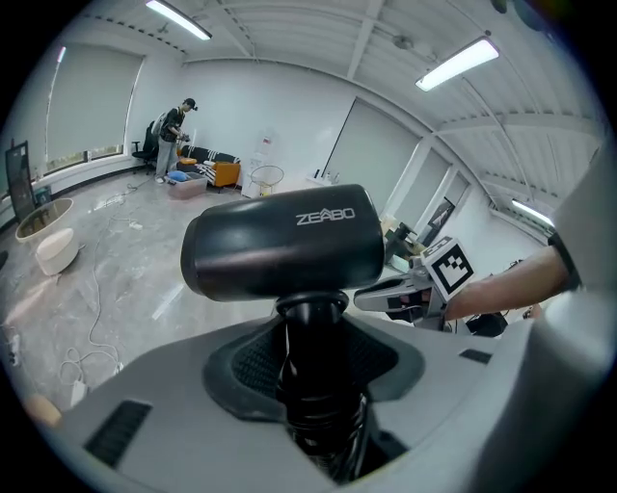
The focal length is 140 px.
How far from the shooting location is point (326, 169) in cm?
261.2

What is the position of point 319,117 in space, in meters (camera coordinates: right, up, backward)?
(0.187, 2.271, -2.088)

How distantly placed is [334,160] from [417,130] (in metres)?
1.827

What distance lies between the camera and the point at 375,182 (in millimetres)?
2668

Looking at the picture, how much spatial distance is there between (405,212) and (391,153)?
1306 mm

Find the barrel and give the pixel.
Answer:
(284, 242)

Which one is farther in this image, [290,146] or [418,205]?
[418,205]

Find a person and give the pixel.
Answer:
(174, 129)

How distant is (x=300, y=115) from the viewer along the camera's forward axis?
2068mm

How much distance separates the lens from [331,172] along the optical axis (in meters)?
2.632

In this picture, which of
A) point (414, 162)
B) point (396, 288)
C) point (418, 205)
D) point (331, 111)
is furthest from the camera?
point (418, 205)

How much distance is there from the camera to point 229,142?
7.540 ft

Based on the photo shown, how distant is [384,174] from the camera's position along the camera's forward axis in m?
2.575

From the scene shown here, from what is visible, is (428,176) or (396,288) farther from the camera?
(428,176)

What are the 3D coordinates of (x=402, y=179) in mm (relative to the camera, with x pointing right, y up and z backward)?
(1912, 1353, -2529)

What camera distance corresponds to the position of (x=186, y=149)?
2252 millimetres

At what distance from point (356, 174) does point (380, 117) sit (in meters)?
1.235

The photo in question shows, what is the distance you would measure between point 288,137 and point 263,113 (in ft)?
2.244

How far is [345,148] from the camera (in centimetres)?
240.0
